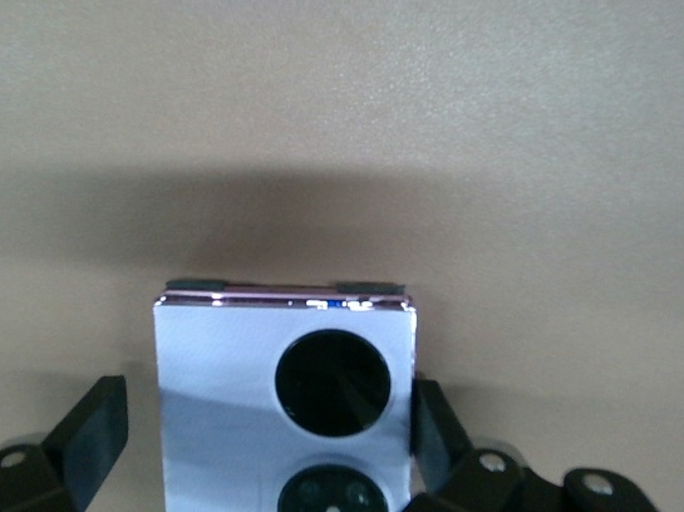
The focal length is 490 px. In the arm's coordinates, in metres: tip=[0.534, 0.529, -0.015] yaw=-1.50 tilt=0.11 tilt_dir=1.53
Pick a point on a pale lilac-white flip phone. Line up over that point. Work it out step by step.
Pale lilac-white flip phone: pixel (229, 413)
Where the gripper would land: (273, 389)
Offset right in the picture ~ -0.009 m
Offset up in the picture ~ 0.004 m
Picture right, in the arm's axes = (cos(yaw), sin(yaw)) = (cos(-1.50), sin(-1.50)) = (0.071, -0.997)
Picture up, in the arm's axes = (-sin(yaw), cos(yaw)) = (0.997, 0.071)
Move = offset right * picture right + offset up * picture up = -0.009 * (0.071, -0.997) + 0.004 * (0.997, 0.071) = (0.003, 0.009) m
New position = tip + move = (0.534, 0.529) + (0.003, 0.009) = (0.537, 0.538) m
Distance to move = sqrt(0.003**2 + 0.009**2) = 0.009 m
Lined up to begin with (within 0.02 m)? 0.009 < 0.02, so yes
